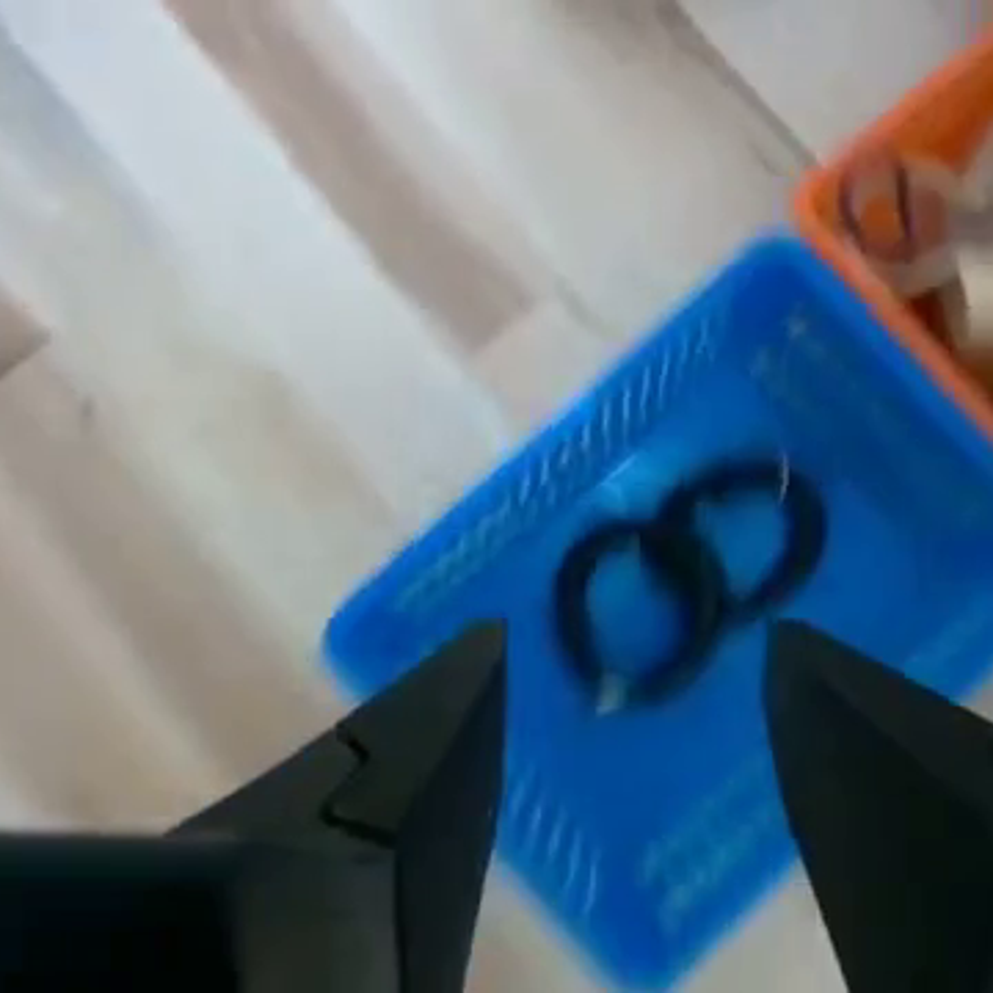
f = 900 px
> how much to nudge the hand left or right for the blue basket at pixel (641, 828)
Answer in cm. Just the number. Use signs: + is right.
1.4
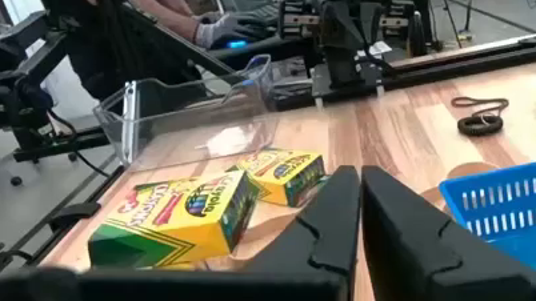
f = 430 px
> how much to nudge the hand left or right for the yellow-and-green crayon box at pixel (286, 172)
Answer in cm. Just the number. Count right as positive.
-4.4
